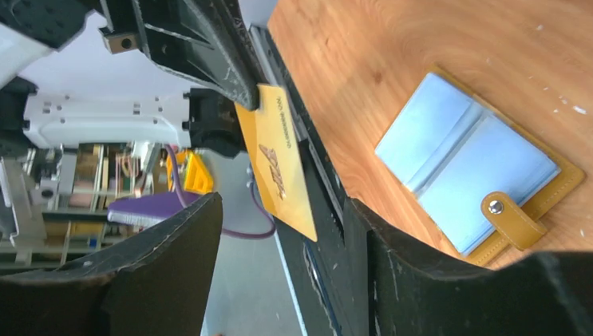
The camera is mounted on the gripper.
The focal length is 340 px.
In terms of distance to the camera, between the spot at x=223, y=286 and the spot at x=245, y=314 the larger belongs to the spot at x=223, y=286.
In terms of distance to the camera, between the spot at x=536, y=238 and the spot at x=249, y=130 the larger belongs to the spot at x=536, y=238.
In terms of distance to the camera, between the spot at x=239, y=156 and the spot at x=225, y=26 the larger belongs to the spot at x=239, y=156.
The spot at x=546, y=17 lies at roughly 0.243 m from the camera.
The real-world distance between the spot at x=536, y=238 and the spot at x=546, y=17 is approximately 0.158 m.
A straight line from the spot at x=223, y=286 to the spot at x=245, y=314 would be 0.109 m long.
